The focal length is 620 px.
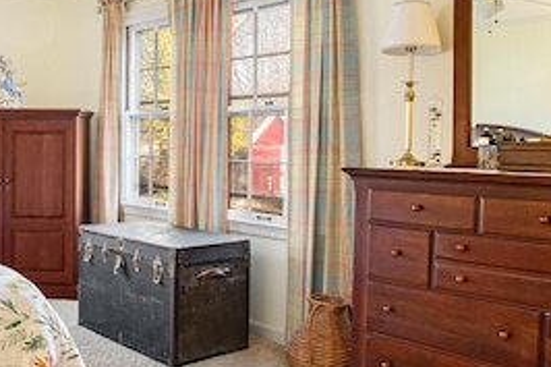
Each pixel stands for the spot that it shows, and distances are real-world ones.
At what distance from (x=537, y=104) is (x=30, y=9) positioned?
4123 millimetres

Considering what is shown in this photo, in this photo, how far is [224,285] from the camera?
3.54 metres

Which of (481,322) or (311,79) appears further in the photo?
(311,79)

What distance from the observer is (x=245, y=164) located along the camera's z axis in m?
4.08

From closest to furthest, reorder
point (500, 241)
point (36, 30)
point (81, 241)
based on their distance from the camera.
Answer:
1. point (500, 241)
2. point (81, 241)
3. point (36, 30)

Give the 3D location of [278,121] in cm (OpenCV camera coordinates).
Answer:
(0, -39, 395)

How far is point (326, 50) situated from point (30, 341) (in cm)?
224

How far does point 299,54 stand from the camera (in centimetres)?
357

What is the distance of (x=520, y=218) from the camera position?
2459 millimetres

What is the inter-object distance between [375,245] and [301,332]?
0.77 m

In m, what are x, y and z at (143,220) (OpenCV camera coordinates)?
(-1.01, 0.29, 4.63)

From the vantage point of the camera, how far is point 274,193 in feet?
13.0

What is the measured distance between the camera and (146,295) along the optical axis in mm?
3403

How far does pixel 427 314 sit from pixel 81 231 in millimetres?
2186

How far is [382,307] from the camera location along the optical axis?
280cm

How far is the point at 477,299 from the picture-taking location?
8.39ft

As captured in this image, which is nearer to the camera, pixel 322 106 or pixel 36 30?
pixel 322 106

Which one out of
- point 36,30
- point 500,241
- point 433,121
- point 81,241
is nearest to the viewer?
point 500,241

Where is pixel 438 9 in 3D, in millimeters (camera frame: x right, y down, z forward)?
(739, -839, 3170)

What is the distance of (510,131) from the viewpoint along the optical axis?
295 cm

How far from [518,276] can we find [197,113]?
2203 mm

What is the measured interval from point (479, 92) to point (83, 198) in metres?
3.09

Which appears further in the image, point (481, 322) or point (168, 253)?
point (168, 253)
